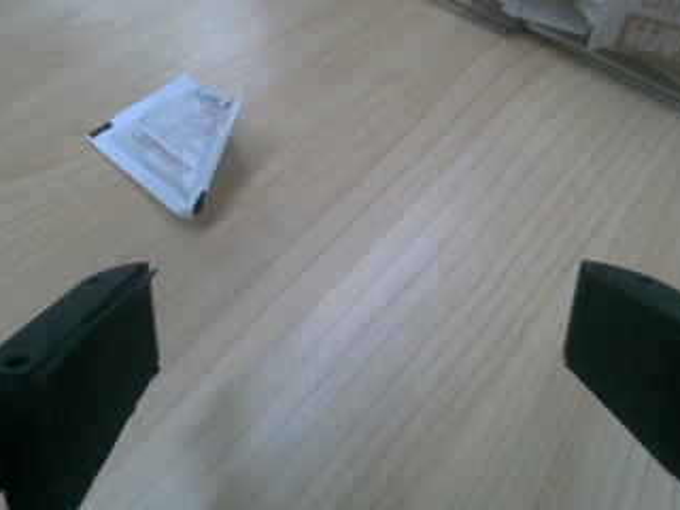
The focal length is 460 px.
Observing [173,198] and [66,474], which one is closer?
[66,474]

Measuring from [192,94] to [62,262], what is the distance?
84mm

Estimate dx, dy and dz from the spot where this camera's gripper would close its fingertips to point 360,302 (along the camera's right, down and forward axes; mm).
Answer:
(4, 8, 35)

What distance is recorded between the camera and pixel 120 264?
0.500 feet

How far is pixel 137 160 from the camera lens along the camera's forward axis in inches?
6.62

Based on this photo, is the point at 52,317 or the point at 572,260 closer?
the point at 52,317

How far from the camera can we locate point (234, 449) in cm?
12.6

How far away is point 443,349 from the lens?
0.143 metres

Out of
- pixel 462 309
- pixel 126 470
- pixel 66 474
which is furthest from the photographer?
pixel 462 309

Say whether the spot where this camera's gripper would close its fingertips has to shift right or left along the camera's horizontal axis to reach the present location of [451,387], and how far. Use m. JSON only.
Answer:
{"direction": "right", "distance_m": 0.030}

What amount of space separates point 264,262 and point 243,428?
0.053 m

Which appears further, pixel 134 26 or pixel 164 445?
pixel 134 26

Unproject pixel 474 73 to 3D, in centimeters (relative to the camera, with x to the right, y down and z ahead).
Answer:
(5.9, -7.9, 20.5)

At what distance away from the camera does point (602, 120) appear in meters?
0.193

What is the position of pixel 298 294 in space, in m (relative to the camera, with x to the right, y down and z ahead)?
(-0.014, 0.013, 0.150)

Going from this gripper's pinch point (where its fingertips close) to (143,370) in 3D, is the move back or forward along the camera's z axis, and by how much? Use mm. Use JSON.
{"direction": "back", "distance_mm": 30}

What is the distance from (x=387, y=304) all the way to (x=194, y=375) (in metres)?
0.064

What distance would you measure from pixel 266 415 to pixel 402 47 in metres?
0.169

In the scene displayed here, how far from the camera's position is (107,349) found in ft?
0.234

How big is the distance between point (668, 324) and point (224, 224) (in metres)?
0.128

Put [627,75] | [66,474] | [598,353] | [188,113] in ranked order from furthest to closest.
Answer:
[627,75], [188,113], [598,353], [66,474]

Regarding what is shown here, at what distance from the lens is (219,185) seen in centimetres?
17.0

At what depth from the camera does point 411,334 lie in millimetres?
145

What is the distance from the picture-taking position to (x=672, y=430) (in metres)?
0.076

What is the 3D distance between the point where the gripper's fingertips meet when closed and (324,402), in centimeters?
4.1

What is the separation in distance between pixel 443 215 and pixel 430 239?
1.1 cm

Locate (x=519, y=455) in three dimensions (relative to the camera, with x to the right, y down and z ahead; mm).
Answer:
(49, 55, 129)
